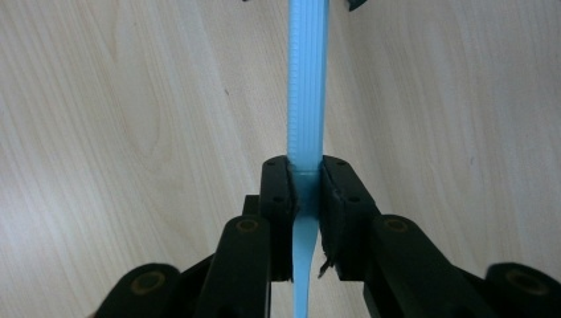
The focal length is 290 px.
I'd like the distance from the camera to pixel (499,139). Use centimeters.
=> Approximately 16.6 cm.
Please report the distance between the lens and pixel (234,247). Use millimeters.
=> Estimated at 60 mm.
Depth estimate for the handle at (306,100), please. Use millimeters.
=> 80 mm from the camera.
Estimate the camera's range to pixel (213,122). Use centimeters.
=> Around 19.2 cm.
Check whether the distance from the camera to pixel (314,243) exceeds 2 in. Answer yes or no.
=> Yes.
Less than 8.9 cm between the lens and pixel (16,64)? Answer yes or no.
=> No.
